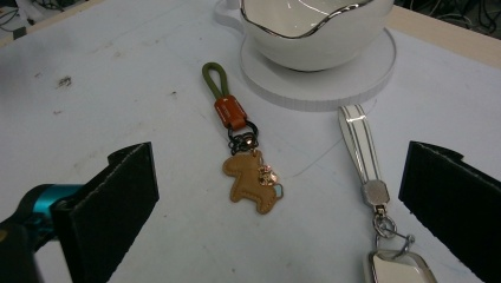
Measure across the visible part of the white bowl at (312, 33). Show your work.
Actual span: about 10.6 cm
Edge pixels: (251, 35), (376, 35)
Span in the image = 376 - 251 = 125 px
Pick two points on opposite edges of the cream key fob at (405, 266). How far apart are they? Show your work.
Actual span: about 3.6 cm
Edge pixels: (364, 266), (428, 266)
Span in the image = 428 - 364 = 64 px
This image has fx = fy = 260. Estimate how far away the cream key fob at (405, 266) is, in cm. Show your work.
Depth = focal length * actual span / span in the image = 260 * 3.6 / 64 = 14.6 cm
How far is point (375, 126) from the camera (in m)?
0.23
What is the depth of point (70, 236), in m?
0.05
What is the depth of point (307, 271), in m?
0.17
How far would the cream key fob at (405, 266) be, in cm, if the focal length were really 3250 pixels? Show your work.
Depth = focal length * actual span / span in the image = 3250 * 3.6 / 64 = 182.8 cm
